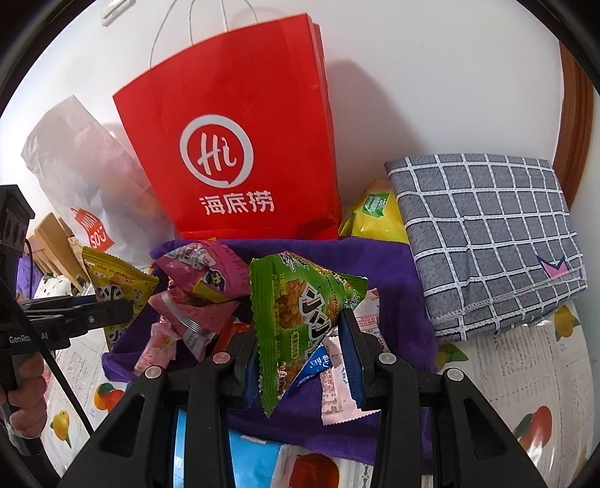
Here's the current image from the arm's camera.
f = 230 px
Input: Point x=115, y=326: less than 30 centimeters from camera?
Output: yes
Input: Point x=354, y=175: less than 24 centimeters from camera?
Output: no
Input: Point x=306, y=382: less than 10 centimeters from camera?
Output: no
